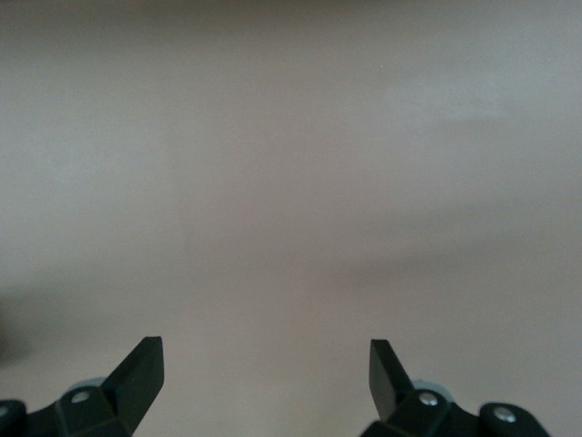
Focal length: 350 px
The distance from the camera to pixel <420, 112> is 57.1 centimeters.
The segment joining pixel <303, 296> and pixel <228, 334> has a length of 14.2 centimeters.
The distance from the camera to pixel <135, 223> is 55.8 centimeters.
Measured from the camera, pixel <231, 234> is 57.3 centimeters away.
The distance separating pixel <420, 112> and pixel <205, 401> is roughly 61.0 centimeters.
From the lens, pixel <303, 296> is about 59.8 centimeters away.
